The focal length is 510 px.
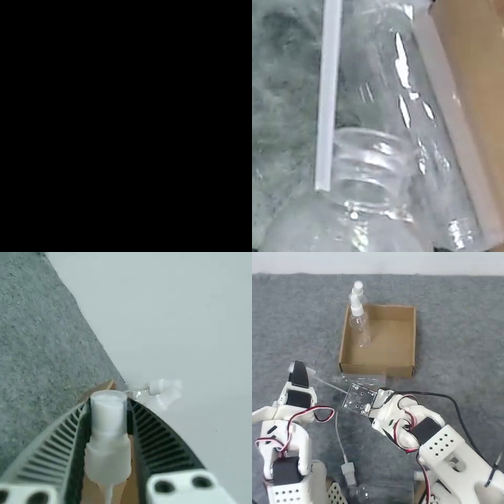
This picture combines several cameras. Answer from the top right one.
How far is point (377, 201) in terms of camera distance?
13.1 cm

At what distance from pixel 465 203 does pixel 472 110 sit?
0.131ft

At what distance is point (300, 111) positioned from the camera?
19.8 centimetres

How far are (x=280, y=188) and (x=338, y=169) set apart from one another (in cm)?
6.3

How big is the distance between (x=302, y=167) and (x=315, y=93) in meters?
0.030

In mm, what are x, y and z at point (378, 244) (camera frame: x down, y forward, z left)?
(30, 128, 0)

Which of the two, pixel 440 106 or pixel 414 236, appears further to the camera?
pixel 440 106

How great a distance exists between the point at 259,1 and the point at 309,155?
2.45 inches

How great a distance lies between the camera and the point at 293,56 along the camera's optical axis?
0.664 ft

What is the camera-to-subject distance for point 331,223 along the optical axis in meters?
0.129

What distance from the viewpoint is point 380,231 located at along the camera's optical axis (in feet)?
0.424

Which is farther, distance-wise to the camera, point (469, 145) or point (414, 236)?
point (469, 145)

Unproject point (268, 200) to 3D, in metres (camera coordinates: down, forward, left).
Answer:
(0.027, 0.184, 0.040)

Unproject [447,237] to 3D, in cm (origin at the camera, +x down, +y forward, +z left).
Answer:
(4.6, 20.7, -2.9)

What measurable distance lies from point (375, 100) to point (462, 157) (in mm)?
43

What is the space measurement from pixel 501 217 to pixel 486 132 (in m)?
0.034

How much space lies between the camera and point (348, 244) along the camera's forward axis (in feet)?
0.416

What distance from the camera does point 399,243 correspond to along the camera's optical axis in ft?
0.424

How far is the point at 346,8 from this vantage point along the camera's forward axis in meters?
0.216

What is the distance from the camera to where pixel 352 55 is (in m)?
0.212
